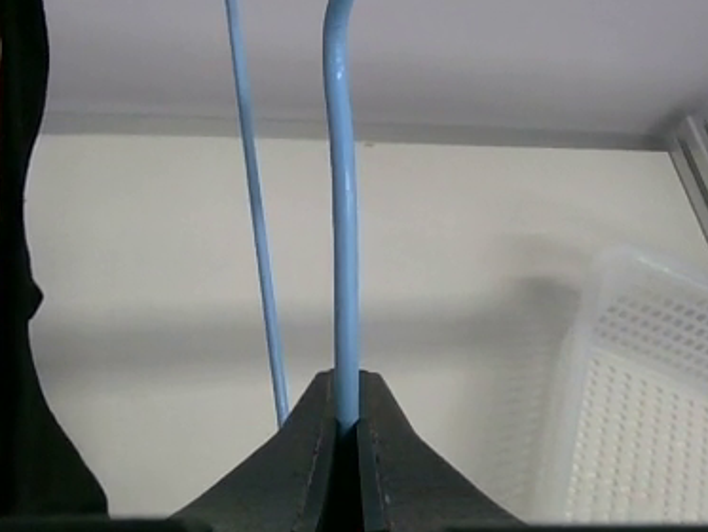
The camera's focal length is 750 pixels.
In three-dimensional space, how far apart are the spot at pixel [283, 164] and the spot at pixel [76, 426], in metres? roughly 0.276m
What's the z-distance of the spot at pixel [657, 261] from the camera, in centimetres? roughly 57.1cm
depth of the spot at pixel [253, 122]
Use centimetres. roughly 64.2cm
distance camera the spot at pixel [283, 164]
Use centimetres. roughly 64.3cm
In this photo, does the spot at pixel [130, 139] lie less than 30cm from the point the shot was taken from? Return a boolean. false
